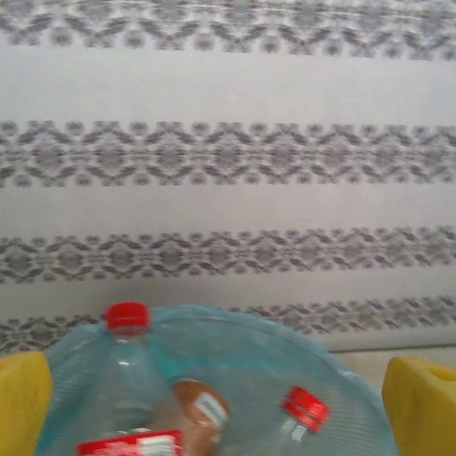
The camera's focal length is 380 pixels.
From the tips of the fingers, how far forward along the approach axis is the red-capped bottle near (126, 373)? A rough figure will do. About 0.12 meters
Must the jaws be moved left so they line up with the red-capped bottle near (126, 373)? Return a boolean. True
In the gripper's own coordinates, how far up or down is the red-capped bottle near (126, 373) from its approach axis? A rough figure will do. Down by 0.12 meters
